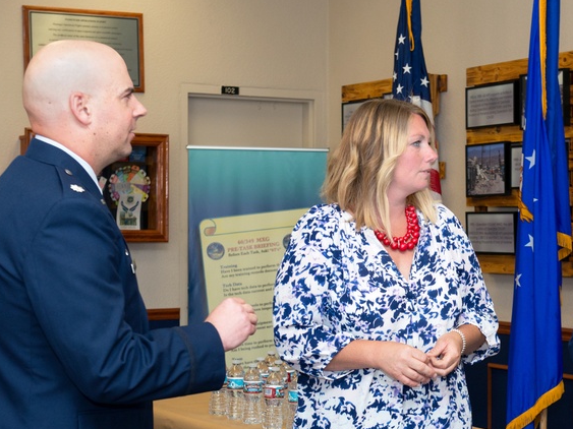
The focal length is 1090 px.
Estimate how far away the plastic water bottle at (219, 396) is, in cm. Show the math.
Opposite edges: (225, 382), (225, 416)
True size: about 13.2 cm
Size in the image = 416 - 382 = 34 px
Distance from the camera = focal length * true size / size in the image = 1090 * 13.2 / 34 = 423.2 cm
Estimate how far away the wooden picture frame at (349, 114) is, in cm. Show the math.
Opposite edges: (369, 99), (342, 132)
True size: about 28.1 cm
Size in the image = sqrt((369 - 342)^2 + (132 - 99)^2) = 43 px
Distance from the camera = focal length * true size / size in the image = 1090 * 28.1 / 43 = 712.3 cm
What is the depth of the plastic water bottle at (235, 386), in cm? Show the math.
Opposite edges: (235, 359), (235, 420)
True size: about 23.2 cm
Size in the image = 420 - 359 = 61 px
Distance from the camera = focal length * true size / size in the image = 1090 * 23.2 / 61 = 414.6 cm
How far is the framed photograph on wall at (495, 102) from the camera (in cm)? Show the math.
Opposite edges: (465, 104), (516, 104)
True size: about 27.8 cm
Size in the image = 516 - 465 = 51 px
Distance from the camera = focal length * true size / size in the image = 1090 * 27.8 / 51 = 594.2 cm
